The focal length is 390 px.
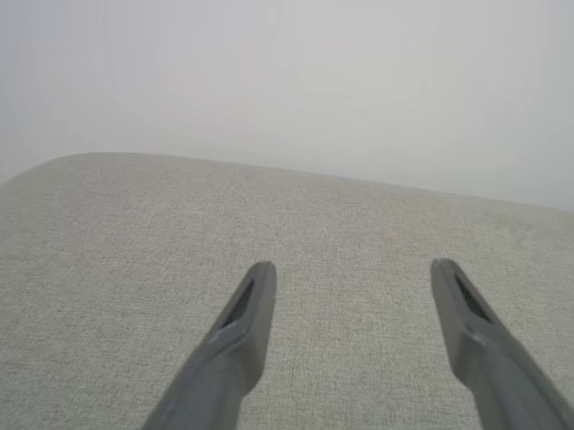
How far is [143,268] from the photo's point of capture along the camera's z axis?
0.319 m

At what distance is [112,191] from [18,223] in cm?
8.5

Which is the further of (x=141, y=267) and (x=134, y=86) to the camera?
(x=134, y=86)

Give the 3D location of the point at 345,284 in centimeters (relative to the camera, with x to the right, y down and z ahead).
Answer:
(4.6, 5.4, 30.5)

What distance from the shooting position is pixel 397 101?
628mm

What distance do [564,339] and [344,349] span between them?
16.7cm

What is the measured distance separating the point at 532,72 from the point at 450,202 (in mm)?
320

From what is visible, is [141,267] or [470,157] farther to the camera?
[470,157]

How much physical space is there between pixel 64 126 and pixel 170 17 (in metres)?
0.273

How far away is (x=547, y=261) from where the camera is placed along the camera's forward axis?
0.342 metres

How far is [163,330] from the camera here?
267mm

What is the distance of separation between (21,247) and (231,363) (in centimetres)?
33.6

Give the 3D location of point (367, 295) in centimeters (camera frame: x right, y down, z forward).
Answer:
(6.1, 6.1, 29.4)

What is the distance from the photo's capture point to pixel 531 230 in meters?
0.398

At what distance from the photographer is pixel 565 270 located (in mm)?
332

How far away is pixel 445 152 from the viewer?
65.9 centimetres

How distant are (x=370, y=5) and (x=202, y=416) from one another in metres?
0.618

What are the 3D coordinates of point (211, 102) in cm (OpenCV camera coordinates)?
(-12.1, -18.7, 67.3)

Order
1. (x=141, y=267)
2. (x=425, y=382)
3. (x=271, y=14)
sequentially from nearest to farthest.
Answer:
(x=425, y=382) < (x=141, y=267) < (x=271, y=14)

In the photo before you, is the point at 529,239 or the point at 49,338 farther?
the point at 529,239

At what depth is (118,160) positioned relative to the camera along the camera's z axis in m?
0.519

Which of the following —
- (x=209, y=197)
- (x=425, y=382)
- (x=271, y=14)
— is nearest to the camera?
(x=425, y=382)

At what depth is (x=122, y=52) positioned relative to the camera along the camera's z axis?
65.4 cm
